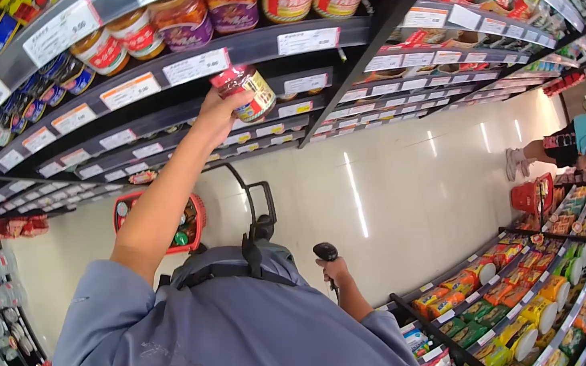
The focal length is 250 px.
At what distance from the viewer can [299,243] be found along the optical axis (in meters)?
1.345

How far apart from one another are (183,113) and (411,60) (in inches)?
20.80

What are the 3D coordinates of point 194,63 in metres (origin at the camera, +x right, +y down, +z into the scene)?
(-0.136, -0.167, 0.296)

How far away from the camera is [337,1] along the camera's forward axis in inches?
10.04

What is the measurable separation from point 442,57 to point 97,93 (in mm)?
734

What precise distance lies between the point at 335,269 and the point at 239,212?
858mm

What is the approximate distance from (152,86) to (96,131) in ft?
0.821

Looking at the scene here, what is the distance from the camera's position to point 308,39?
1.043 ft

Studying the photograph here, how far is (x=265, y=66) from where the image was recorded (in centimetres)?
44.3

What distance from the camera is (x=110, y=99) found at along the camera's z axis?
28.5 cm

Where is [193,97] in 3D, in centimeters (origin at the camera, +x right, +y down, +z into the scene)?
(-19.8, -17.2, 44.3)

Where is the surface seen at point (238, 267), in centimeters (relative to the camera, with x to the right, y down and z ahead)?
(-9.3, 14.9, 40.5)

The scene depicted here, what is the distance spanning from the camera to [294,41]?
1.034 ft

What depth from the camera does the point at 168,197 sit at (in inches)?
13.52

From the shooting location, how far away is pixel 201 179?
4.408ft

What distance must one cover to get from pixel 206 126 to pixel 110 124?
0.872ft

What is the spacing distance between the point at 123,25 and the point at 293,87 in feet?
1.183

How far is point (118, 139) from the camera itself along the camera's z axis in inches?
17.69
